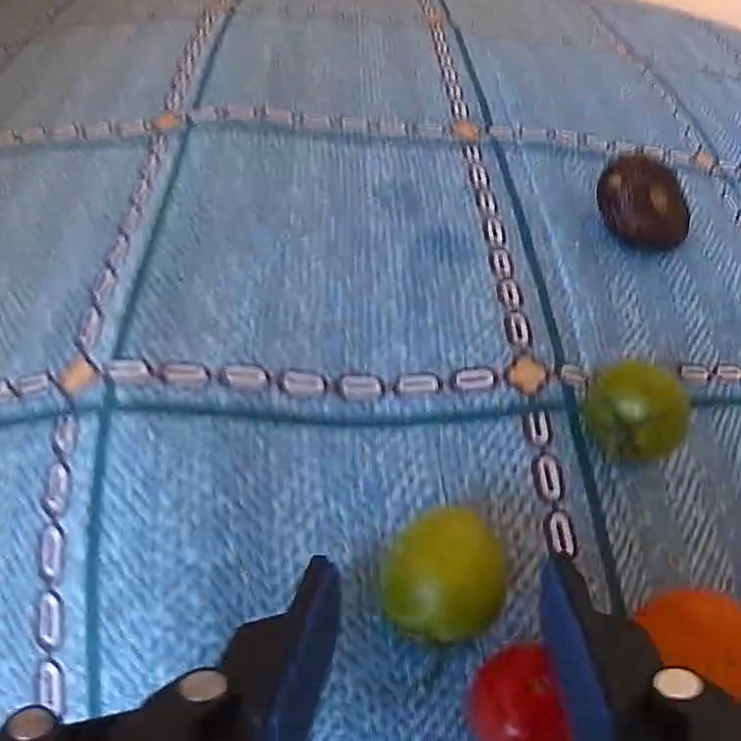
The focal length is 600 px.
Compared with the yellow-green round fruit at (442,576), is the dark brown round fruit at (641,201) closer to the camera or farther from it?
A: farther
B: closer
A
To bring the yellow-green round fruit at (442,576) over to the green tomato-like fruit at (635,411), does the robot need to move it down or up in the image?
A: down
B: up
B
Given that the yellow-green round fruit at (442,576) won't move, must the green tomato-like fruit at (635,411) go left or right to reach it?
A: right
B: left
B
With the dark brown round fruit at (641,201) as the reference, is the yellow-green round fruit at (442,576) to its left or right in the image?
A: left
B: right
A
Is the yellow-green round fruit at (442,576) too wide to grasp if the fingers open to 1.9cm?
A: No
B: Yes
B
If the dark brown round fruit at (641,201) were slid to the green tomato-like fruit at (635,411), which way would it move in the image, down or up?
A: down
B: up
A
